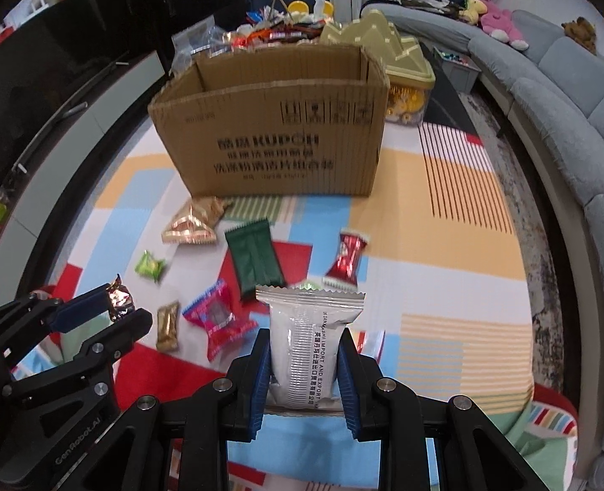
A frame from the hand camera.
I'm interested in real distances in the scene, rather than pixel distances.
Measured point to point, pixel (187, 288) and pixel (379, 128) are 26 centimeters apart.
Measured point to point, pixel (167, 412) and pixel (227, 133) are 24 centimeters apart.
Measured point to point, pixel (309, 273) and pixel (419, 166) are 23 centimeters apart.
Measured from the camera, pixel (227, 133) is 23 centimeters away.
